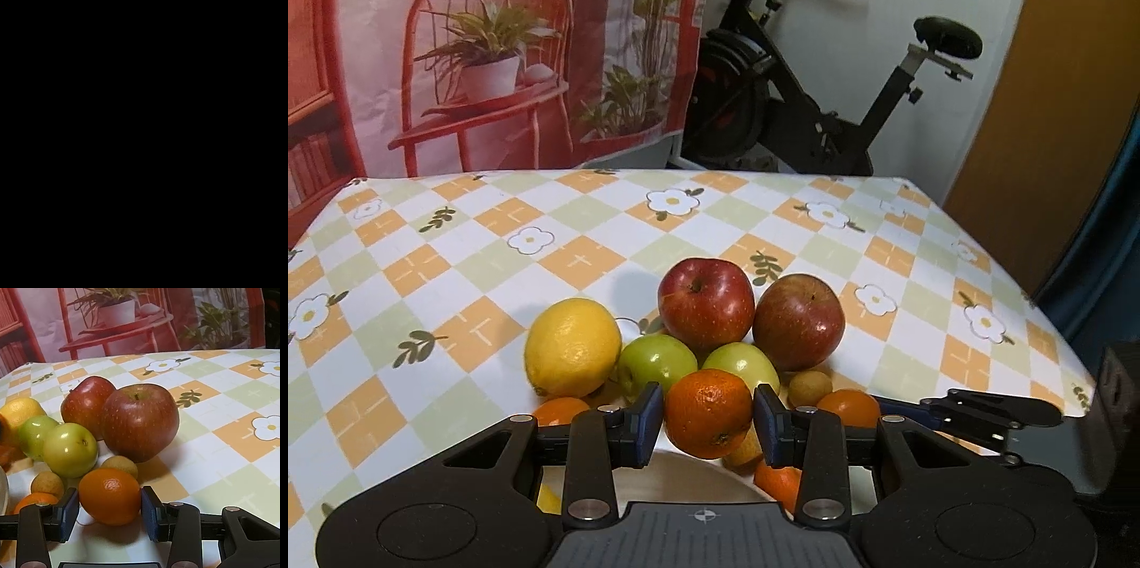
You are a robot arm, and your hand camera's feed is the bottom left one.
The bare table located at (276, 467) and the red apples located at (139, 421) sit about 0.111 m from each other.
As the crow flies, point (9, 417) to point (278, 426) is 0.271 m.
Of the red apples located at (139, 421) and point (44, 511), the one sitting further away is the red apples located at (139, 421).
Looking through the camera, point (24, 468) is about 0.245 m away.
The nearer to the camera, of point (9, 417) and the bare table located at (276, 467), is the bare table located at (276, 467).
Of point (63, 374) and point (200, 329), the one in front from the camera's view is point (63, 374).
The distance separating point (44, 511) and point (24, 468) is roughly 0.171 m.
